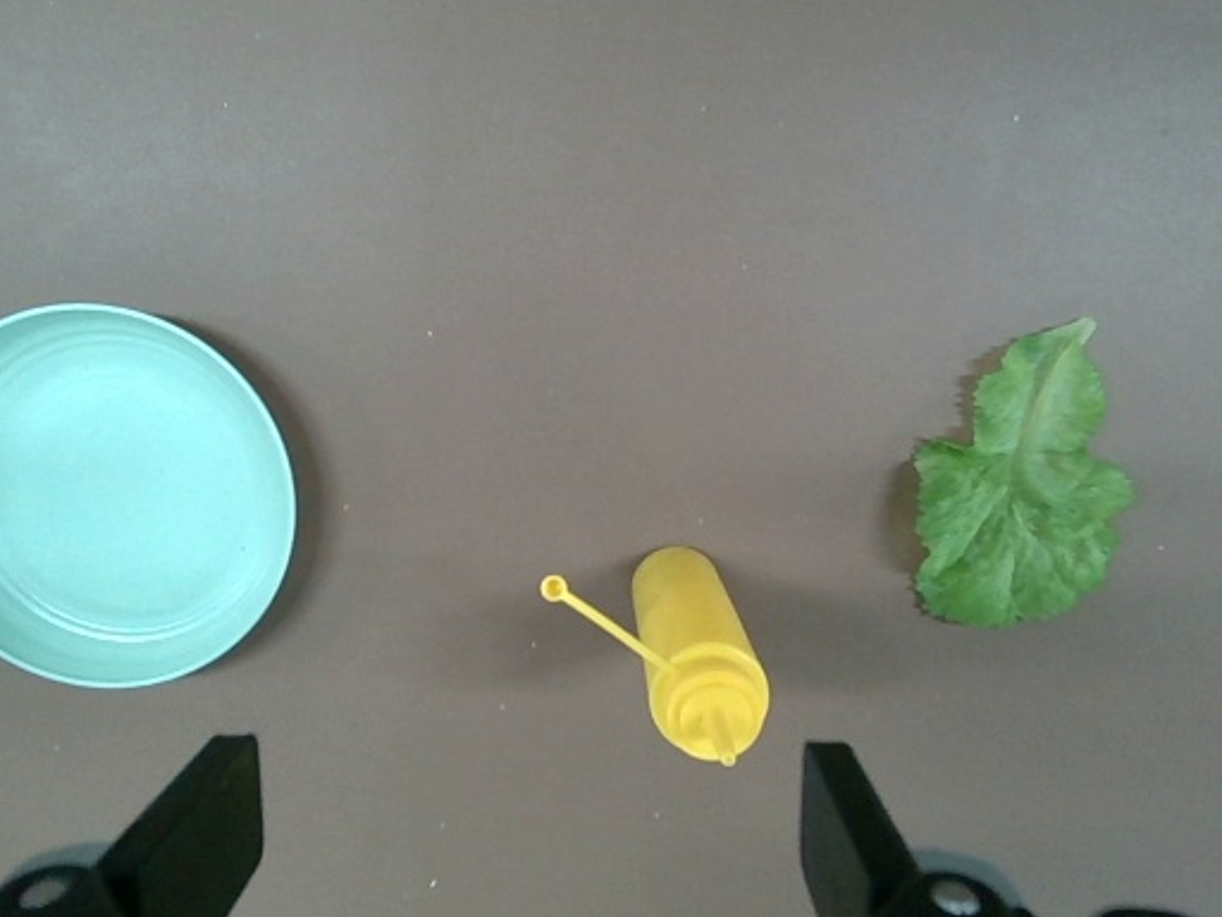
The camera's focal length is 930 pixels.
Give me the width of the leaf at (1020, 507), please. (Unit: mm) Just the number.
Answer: 90
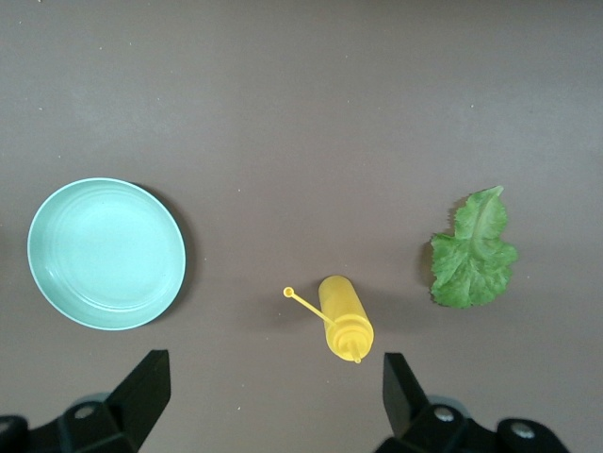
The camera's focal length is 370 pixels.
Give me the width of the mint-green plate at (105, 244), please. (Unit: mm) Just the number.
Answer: 198
